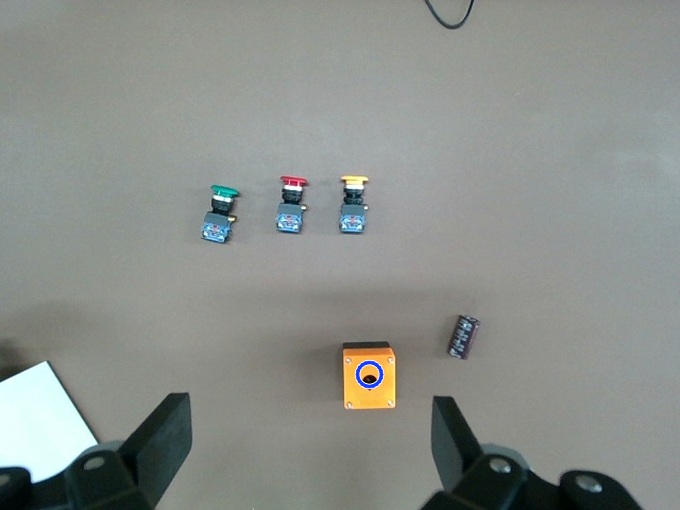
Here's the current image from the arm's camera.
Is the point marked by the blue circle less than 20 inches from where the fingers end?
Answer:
yes
